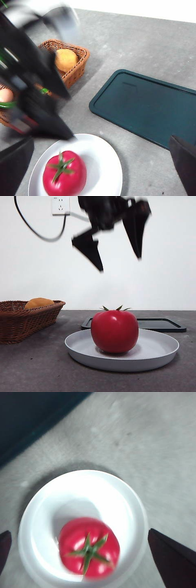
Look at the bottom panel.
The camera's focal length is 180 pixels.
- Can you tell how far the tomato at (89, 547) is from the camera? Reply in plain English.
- Depth: 22.3 centimetres.
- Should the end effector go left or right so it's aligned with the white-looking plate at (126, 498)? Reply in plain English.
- The white-looking plate at (126, 498)? right.
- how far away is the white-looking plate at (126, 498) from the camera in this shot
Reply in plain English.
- That's 28.0 centimetres.
